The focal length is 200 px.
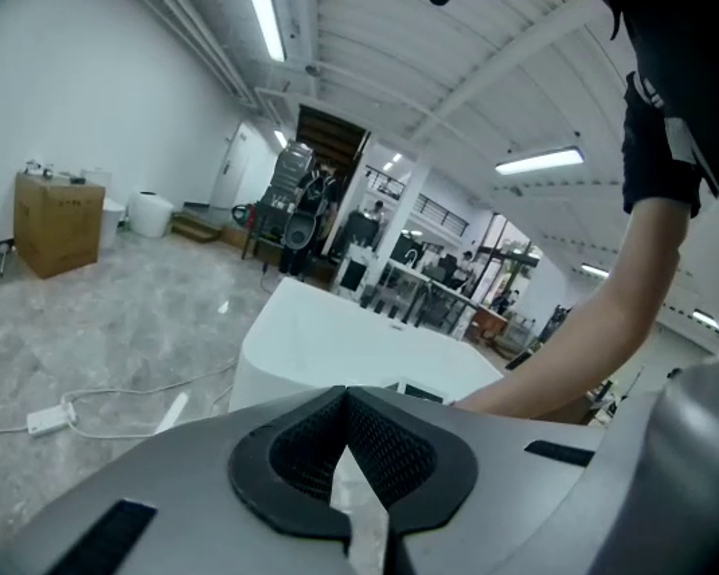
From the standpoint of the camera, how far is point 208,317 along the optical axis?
1258 mm

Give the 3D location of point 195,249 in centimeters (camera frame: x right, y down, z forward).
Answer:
(-215.8, -50.8, 219.1)

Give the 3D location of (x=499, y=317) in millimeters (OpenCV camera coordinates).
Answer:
(2975, 644, 3912)

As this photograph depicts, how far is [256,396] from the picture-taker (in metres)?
0.47

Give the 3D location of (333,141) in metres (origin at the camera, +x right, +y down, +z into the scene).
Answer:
(-0.459, -2.859, 3.456)

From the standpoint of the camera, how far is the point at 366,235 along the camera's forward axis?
11.518 feet

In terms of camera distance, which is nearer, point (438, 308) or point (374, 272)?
point (374, 272)

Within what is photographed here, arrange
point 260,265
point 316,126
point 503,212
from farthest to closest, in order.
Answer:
point 503,212 > point 316,126 > point 260,265

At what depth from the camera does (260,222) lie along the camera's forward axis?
2790mm

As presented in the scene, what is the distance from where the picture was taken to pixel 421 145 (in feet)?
9.65

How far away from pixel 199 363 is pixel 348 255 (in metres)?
2.29

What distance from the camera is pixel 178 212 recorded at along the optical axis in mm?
2528

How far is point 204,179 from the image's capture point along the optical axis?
10.018ft

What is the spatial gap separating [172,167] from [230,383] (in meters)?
3.40

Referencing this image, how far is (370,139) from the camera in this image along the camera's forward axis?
10.666 feet

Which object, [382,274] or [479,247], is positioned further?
[479,247]

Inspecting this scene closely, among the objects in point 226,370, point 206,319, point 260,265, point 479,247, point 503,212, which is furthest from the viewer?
point 479,247

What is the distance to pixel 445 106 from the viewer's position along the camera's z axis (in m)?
1.80

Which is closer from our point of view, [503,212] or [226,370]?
[226,370]

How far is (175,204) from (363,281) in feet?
11.39

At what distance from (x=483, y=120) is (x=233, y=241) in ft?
13.10

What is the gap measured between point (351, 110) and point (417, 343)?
3.45 m

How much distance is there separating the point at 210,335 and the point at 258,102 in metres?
4.15
